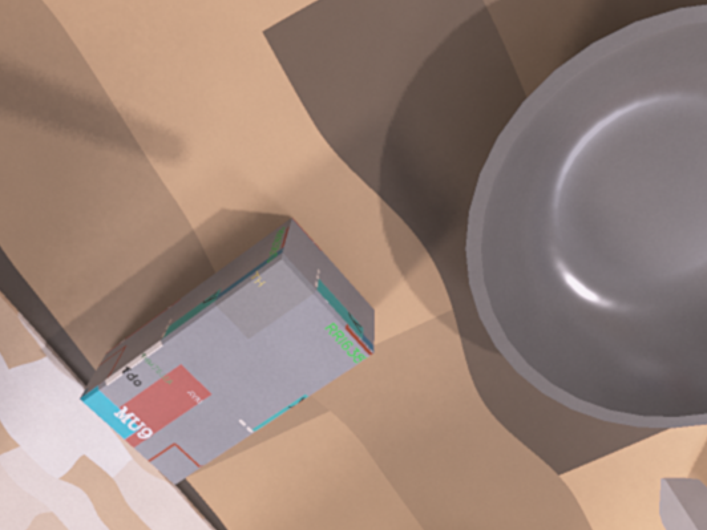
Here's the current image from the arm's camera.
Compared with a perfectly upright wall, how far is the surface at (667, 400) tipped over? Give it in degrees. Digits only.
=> 25
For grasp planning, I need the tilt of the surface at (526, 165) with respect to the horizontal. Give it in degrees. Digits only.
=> 42
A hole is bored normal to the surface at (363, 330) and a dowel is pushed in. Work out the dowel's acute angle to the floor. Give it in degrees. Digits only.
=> 1
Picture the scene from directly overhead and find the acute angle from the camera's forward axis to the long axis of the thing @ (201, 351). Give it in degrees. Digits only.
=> 48
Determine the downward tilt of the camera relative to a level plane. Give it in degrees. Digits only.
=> 63
